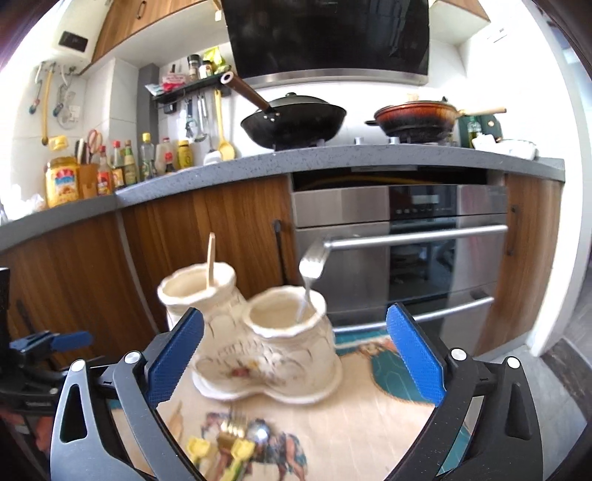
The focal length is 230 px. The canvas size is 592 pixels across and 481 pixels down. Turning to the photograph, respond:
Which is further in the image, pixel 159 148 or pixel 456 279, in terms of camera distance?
pixel 159 148

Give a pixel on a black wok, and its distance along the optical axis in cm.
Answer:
(296, 118), 57.3 cm

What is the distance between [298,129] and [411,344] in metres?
0.647

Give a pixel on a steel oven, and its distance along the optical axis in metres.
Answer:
(407, 252), 0.476 metres

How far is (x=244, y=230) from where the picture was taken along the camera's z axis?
48.0cm

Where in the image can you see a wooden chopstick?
(211, 259)

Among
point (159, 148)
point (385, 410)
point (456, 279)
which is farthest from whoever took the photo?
point (159, 148)

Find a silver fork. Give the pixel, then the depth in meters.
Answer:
[311,270], 0.231 meters

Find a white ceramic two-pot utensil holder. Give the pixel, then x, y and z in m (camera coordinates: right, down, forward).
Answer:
(259, 340), at (-0.032, 0.086, 0.189)

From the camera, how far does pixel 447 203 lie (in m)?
0.437

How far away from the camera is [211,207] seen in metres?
0.468

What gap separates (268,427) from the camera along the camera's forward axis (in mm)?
183

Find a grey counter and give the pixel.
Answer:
[333, 155]

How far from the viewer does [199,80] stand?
75.4 cm

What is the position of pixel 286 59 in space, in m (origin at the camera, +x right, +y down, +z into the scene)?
(-0.041, -0.787, 0.736)

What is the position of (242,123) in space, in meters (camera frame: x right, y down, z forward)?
(-0.170, -0.389, 0.645)

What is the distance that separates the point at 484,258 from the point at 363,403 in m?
0.532

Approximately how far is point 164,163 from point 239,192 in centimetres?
63.7

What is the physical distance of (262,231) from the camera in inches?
18.85

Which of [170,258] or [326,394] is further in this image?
[170,258]

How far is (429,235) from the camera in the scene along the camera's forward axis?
0.418 meters

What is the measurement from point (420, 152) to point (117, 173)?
0.957 meters

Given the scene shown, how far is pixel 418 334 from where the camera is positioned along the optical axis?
8.2 centimetres
